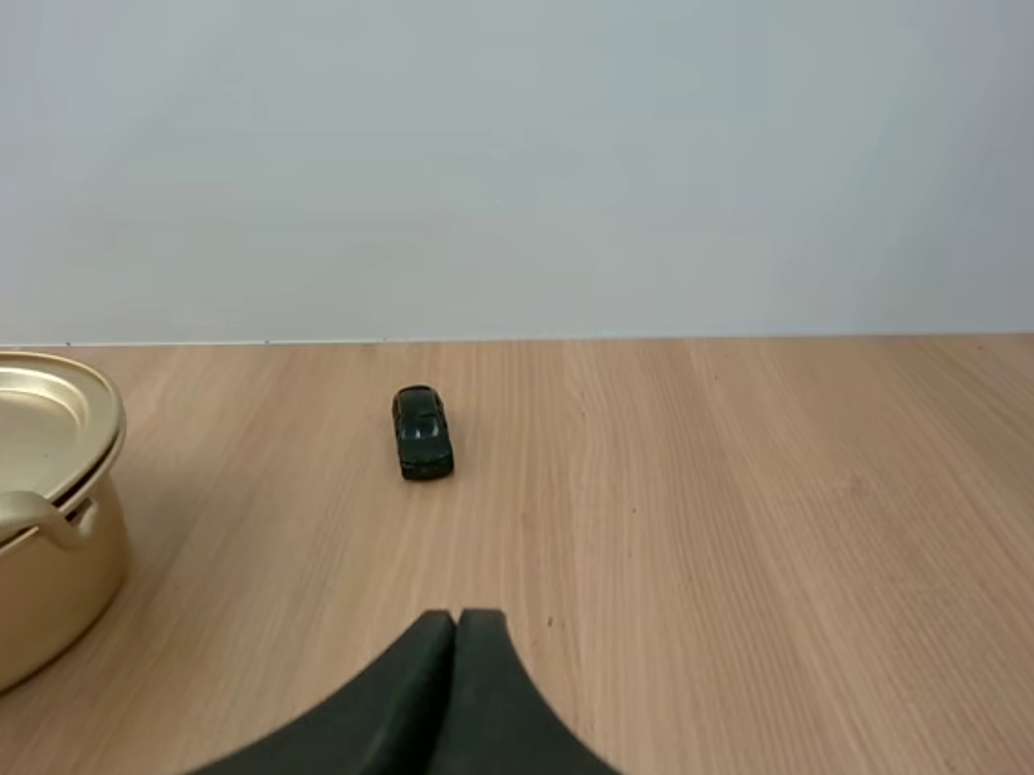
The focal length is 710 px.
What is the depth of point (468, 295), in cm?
46.8
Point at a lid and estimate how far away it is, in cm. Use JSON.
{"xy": [33, 416], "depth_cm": 28.8}
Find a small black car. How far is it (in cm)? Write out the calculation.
Position in the image: (420, 422)
Endpoints: (397, 436), (446, 428)
Apparent span = √((446 − 397)² + (436 − 428)²) = 50 px
True span ≈ 2.5 cm
Distance = focal length × true span ÷ apparent span = 710 × 2.5 ÷ 50 = 35.5 cm
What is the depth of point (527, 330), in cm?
48.2
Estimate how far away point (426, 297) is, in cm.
46.8
